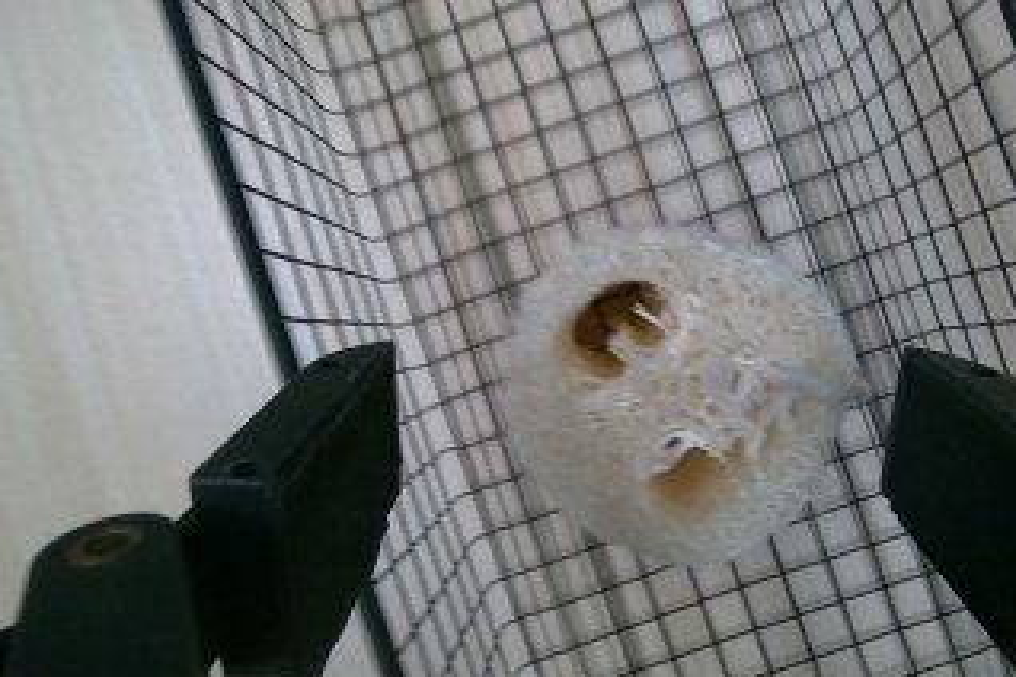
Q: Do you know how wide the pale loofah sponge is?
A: My estimate is 2.3 inches.
